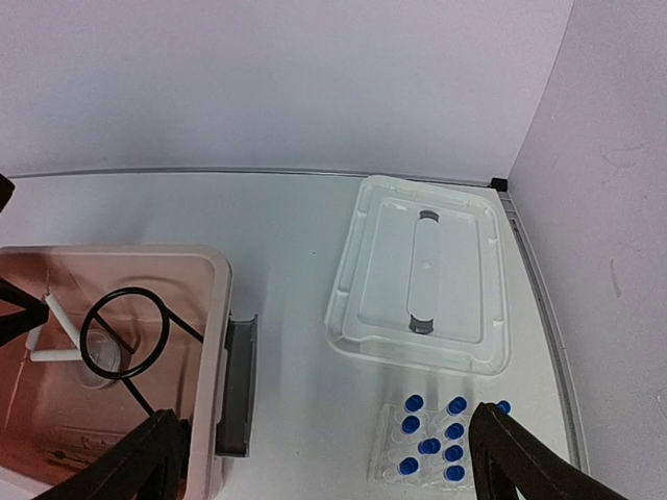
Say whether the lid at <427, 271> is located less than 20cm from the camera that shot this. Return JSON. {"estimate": false}
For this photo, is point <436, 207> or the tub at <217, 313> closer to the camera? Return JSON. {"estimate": "tub at <217, 313>"}
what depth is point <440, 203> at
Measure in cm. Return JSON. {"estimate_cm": 53}
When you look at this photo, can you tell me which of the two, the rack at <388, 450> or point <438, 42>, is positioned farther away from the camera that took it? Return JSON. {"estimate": "point <438, 42>"}
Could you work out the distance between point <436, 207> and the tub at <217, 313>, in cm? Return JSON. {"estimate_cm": 39}
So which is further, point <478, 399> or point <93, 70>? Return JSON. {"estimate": "point <93, 70>"}
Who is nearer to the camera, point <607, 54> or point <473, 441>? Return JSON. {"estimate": "point <473, 441>"}
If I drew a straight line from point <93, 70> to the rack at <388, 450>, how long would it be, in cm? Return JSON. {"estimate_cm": 66}
